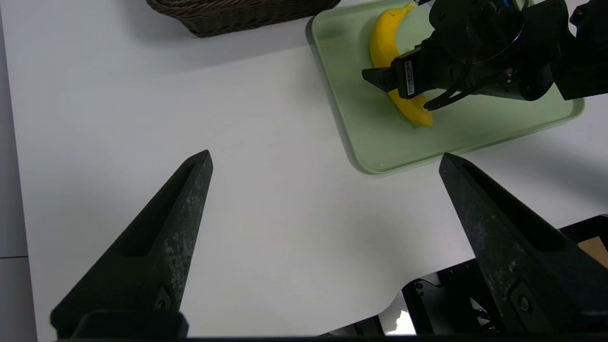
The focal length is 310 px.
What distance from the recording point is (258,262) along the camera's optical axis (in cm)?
38.5

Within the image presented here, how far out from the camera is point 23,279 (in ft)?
1.241

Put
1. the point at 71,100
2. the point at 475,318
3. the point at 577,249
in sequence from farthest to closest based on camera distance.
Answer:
the point at 475,318, the point at 71,100, the point at 577,249

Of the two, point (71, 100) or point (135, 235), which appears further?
point (71, 100)

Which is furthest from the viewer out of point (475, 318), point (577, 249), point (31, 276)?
point (475, 318)

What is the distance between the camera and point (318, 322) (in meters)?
0.372

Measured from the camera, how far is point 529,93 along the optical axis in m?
0.281

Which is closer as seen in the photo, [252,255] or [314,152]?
[252,255]

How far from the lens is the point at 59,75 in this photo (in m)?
0.429

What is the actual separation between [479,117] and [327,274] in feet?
1.058

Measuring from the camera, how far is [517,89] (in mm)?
278

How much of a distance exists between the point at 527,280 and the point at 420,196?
362 mm

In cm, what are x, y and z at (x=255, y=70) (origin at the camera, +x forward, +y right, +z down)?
(45.3, -7.1, -15.2)

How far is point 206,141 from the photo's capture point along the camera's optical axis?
420 mm

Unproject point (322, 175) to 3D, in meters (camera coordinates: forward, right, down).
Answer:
(0.419, 0.026, 0.003)

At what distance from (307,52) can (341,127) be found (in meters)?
0.131

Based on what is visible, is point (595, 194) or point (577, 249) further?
point (595, 194)

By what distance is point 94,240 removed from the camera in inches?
14.87

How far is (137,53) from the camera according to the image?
1.464 ft

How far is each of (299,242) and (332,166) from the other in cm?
11.2

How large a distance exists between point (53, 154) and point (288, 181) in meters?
0.313

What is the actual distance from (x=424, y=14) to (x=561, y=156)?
0.303m

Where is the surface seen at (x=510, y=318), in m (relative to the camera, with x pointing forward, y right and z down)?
(0.083, 0.057, 0.040)
